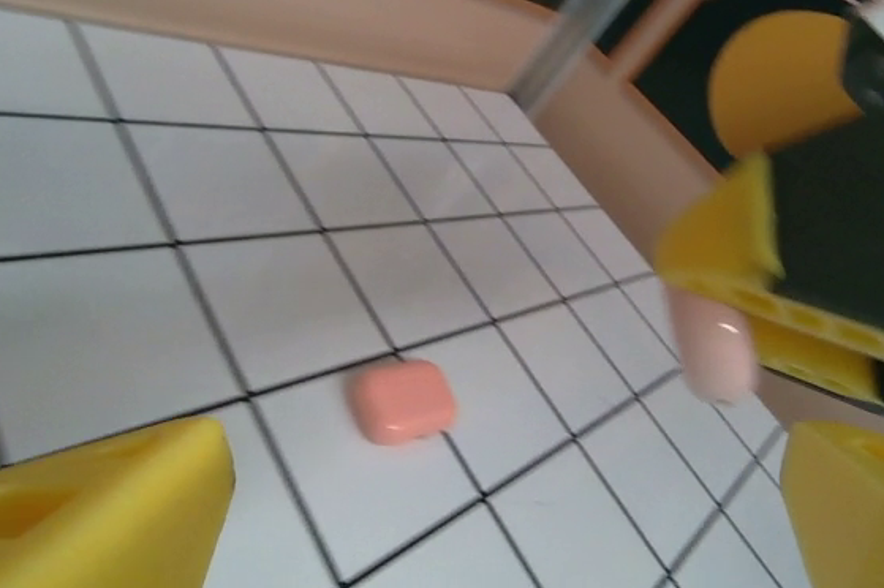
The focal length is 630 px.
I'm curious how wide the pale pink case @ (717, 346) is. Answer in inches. 0.8
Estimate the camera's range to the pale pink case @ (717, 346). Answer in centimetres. 16.3
